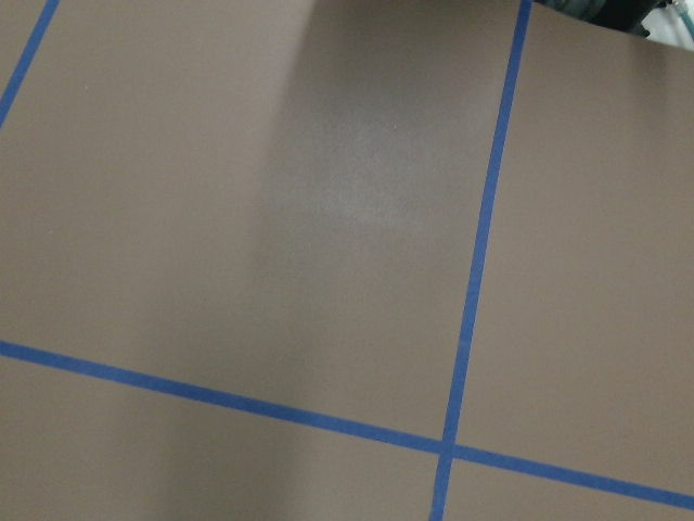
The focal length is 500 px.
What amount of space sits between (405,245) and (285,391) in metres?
0.14

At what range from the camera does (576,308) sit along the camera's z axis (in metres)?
0.40

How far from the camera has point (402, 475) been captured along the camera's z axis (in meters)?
0.36

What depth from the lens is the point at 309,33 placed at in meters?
0.43

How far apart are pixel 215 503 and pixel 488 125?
36.5 centimetres

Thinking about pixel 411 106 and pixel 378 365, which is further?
pixel 411 106

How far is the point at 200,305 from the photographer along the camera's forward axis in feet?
1.24

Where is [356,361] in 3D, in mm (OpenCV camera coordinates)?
(7, 78, 377)

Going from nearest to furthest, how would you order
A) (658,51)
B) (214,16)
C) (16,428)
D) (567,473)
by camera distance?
(16,428), (567,473), (214,16), (658,51)

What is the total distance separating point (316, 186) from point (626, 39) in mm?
323

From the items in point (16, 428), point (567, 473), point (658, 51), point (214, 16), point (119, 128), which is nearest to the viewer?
point (16, 428)

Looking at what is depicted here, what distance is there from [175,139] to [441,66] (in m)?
0.24

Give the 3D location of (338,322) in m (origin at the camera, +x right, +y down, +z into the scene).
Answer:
(-0.006, 0.049, 0.382)

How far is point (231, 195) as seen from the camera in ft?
1.30

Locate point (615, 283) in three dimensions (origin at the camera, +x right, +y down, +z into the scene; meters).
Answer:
(0.219, 0.020, 0.407)

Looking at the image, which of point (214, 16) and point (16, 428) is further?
point (214, 16)

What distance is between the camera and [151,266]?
0.38 meters

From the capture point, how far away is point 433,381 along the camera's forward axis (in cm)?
37.9

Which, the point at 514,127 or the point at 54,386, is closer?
the point at 54,386

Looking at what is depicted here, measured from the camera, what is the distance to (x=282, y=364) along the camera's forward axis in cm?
37.2

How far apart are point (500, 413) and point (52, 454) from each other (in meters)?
0.32

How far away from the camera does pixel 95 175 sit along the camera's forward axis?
39.2 centimetres

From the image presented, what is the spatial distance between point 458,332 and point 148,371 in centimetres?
23.4
